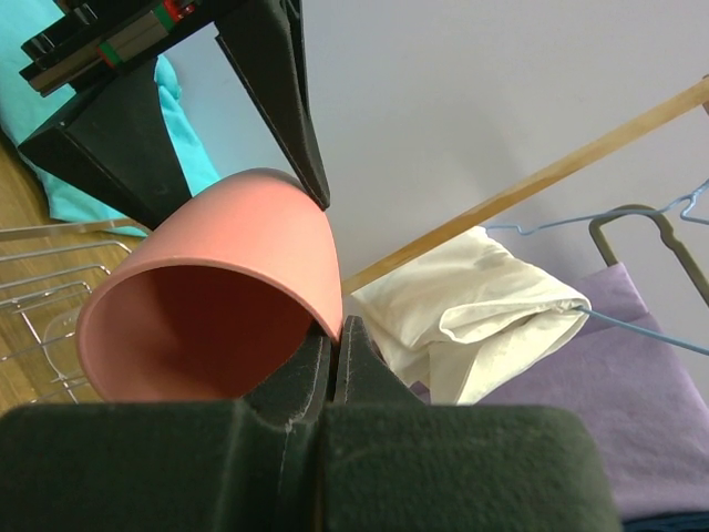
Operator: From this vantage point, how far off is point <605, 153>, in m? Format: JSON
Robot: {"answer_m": 0.380}
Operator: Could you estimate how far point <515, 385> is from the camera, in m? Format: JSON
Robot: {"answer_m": 0.462}
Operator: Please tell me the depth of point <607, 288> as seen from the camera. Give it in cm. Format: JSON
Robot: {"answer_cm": 45.1}
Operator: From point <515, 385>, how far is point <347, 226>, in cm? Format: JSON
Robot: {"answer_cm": 29.6}
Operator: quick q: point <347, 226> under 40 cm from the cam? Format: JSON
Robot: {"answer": false}
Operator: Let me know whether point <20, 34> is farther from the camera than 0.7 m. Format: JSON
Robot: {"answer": false}
